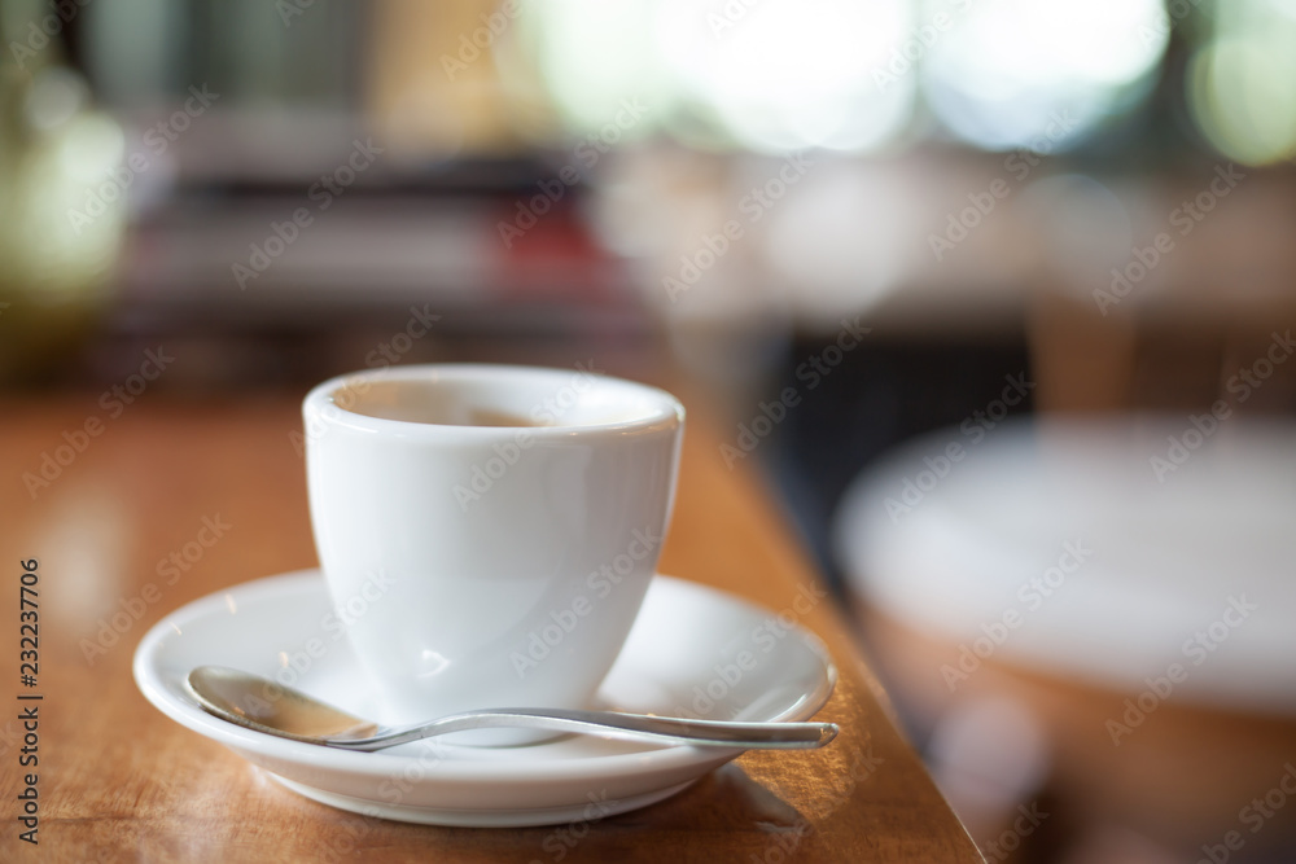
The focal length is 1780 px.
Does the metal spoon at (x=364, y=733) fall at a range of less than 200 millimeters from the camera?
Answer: Nope.
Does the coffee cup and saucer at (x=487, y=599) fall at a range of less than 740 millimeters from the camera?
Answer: Yep.
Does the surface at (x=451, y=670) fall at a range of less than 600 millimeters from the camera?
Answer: Yep.
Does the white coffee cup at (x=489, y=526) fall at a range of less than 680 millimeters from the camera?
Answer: Yep.
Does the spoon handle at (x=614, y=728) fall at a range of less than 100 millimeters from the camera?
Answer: Nope.
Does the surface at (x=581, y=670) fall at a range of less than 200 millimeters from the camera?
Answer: Nope.
